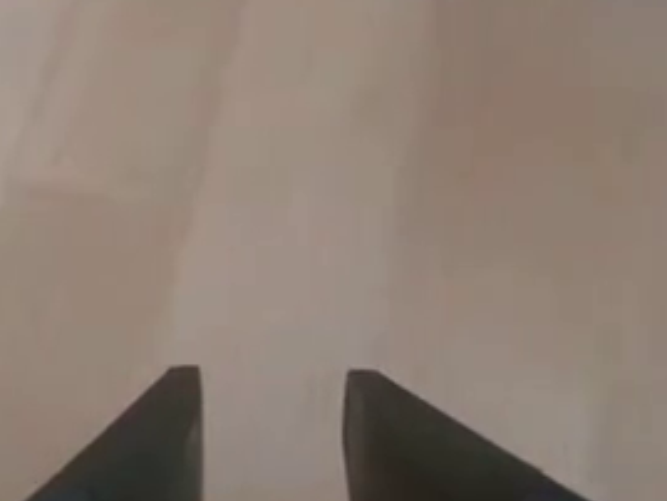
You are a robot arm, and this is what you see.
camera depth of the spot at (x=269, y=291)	18.1 cm.
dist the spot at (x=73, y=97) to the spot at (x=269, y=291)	7.1 cm.
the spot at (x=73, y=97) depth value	19.6 cm.
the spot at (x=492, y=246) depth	18.9 cm.
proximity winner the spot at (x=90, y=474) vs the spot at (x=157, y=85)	The spot at (x=90, y=474).
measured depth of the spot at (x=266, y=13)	20.9 cm.
